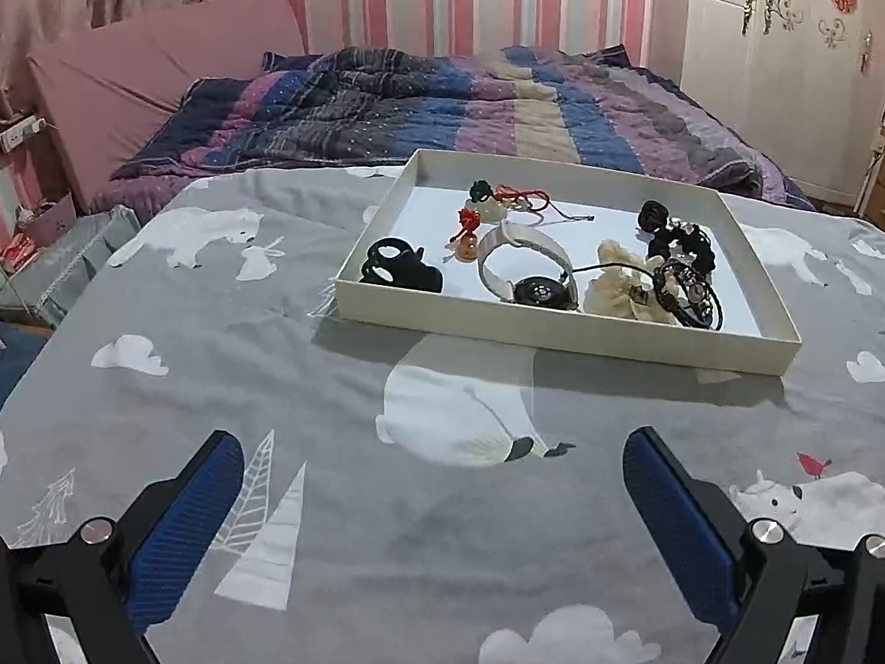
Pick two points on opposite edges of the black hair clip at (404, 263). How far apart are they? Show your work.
True span ≈ 5.1 cm
Endpoints: (366, 258), (438, 268)
Span in the image = √((438 − 366)² + (268 − 258)²) = 73 px
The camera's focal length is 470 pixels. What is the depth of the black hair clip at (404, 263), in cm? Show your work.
Distance = focal length × true span ÷ span in the image = 470 × 5.1 ÷ 73 = 32.8 cm
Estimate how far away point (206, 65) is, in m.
1.678
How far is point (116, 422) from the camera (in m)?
0.242
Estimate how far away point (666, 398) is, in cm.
26.1
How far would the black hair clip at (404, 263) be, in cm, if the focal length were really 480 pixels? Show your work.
Distance = focal length × true span ÷ span in the image = 480 × 5.1 ÷ 73 = 33.5 cm
